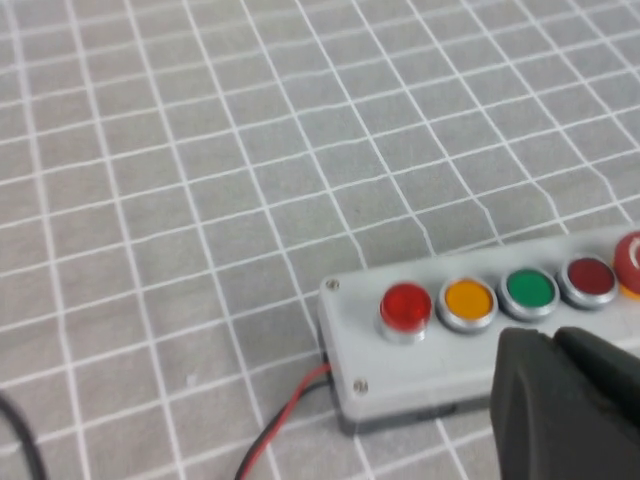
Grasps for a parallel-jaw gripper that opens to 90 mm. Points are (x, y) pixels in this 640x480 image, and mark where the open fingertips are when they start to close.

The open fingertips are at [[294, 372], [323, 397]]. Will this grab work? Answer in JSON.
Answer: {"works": true}

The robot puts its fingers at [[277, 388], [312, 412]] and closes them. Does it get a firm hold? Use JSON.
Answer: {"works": true}

